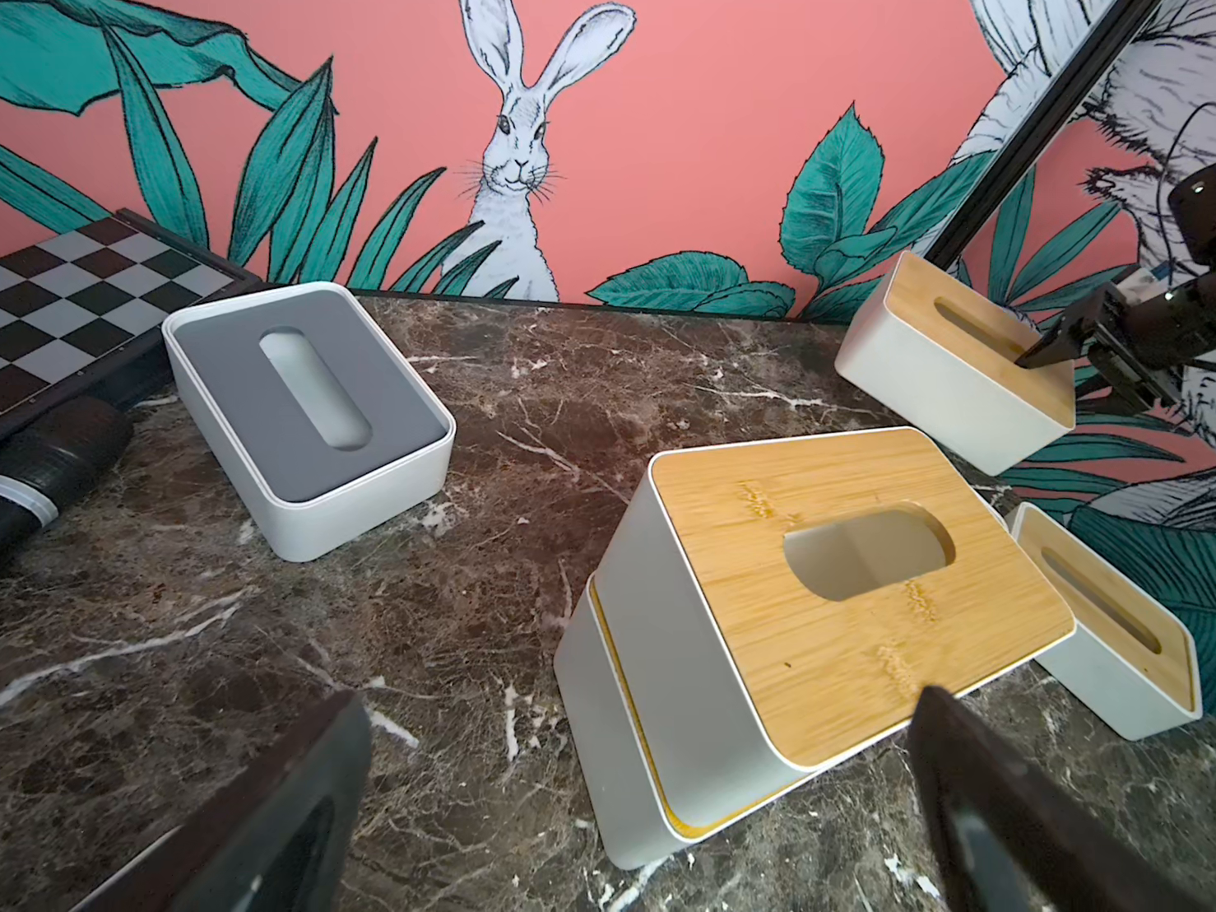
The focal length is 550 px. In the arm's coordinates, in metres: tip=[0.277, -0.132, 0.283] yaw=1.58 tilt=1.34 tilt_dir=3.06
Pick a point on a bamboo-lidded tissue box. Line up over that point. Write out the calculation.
Bamboo-lidded tissue box: at (814, 577)
Going straight down, the gripper lands: below the image
Offset right in the image ~ 0.114 m
Offset up in the image ~ 0.099 m
Image right, in the arm's axes = (cos(yaw), sin(yaw)) = (cos(1.58), sin(1.58)) = (-0.009, 1.000)
Image up, in the arm's axes = (-sin(yaw), cos(yaw)) = (-1.000, -0.009)
Move = offset right * image right + offset up * image up = 0.114 * (-0.009, 1.000) + 0.099 * (-1.000, -0.009) = (-0.100, 0.113) m
Goal = tip + move = (0.277, -0.132) + (-0.100, 0.113) = (0.177, -0.019) m
Length of the move = sqrt((-0.100)**2 + 0.113**2) = 0.151 m
Already lined up (within 0.02 m)? 0.151 >= 0.02, so no
